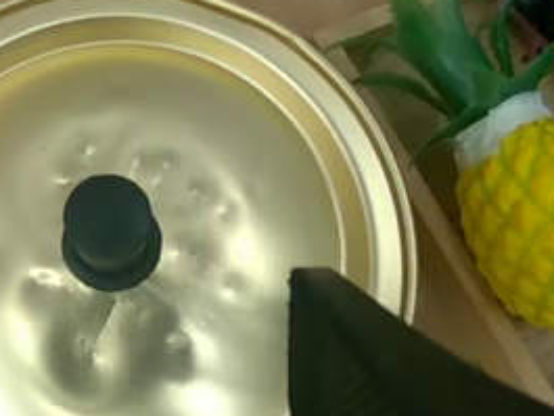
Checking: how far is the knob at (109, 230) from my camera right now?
~20.7 cm.
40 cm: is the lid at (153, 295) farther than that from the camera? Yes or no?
No.
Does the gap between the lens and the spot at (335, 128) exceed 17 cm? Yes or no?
Yes.
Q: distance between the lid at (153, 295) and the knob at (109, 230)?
~2.9 cm.
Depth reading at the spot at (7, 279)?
~22.5 cm.
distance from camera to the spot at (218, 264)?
~23.4 cm.
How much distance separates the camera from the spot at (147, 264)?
~22.3 cm.
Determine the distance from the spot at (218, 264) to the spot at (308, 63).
~6.9 cm.
